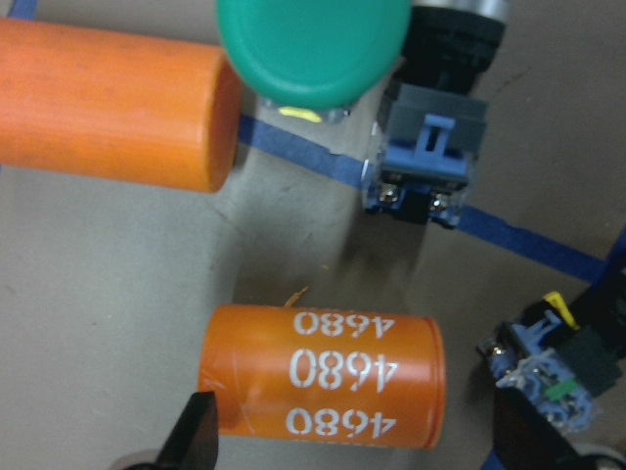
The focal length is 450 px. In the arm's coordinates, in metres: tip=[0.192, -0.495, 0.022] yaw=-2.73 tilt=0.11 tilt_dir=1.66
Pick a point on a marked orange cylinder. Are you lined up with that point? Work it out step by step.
Marked orange cylinder: pixel (323, 377)
Spot straight below the gripper: (350, 399)
Offset right in the image ≈ -0.009 m
Offset up in the image ≈ 0.018 m
Image right, in the arm's axes = (cos(yaw), sin(yaw)) = (cos(-2.73), sin(-2.73)) = (-0.916, -0.400)
Image up, in the arm's axes = (-sin(yaw), cos(yaw)) = (0.400, -0.916)
Move = offset right × image right + offset up × image up = -0.009 × (-0.916, -0.400) + 0.018 × (0.400, -0.916) = (0.015, -0.013) m
Target = tip + move = (0.192, -0.495) + (0.015, -0.013) = (0.207, -0.508) m
Distance to move = √(0.015² + (-0.013)²) = 0.01985 m
Lined up (within 0.02 m)? 0.01985 < 0.02, so yes
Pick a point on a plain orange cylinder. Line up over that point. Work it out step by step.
Plain orange cylinder: pixel (108, 102)
Spot straight below the gripper: (350, 399)
Offset right in the image ≈ -0.067 m
Offset up in the image ≈ 0.102 m
Image right, in the arm's axes = (cos(yaw), sin(yaw)) = (cos(-2.73), sin(-2.73)) = (-0.916, -0.400)
Image up, in the arm's axes = (-sin(yaw), cos(yaw)) = (0.400, -0.916)
Move = offset right × image right + offset up × image up = -0.067 × (-0.916, -0.400) + 0.102 × (0.400, -0.916) = (0.102, -0.067) m
Target = tip + move = (0.192, -0.495) + (0.102, -0.067) = (0.294, -0.562) m
Distance to move = √(0.102² + (-0.067)²) = 0.122 m
Lined up to begin with (within 0.02 m)? 0.122 ≥ 0.02, so no
